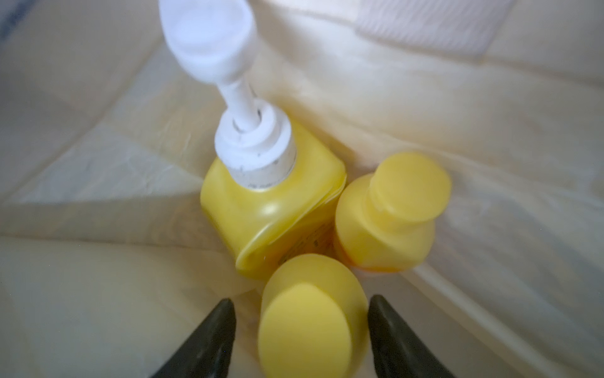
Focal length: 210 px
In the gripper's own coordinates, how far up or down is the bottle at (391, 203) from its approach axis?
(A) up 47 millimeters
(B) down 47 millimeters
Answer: A
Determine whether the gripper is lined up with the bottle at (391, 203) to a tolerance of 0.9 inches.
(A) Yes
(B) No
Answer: B
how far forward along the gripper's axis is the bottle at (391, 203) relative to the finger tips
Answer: 7 millimeters
